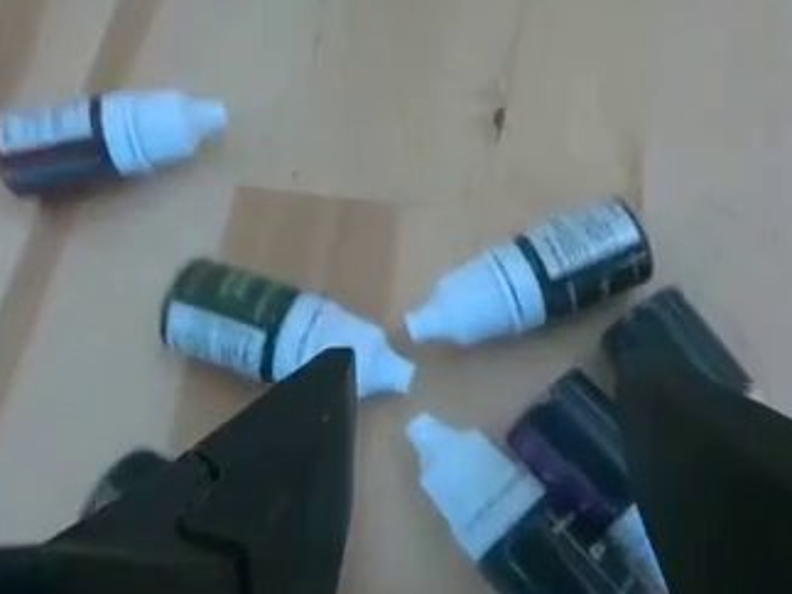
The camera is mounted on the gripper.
The small dark food coloring bottle at pixel x=565, y=580: how far above or below the gripper axis, as the wrist camera sees it?
1) down: 3.9 centimetres 2) up: 3.9 centimetres
Answer: 1) down: 3.9 centimetres
